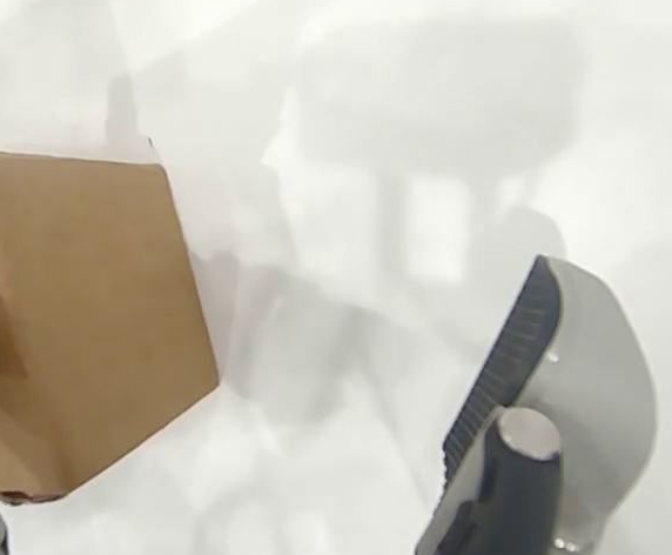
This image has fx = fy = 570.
point (62, 216) distance from lens:
13.1 cm.
camera depth of point (182, 299):
17.5 cm.
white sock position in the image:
Not in frame.
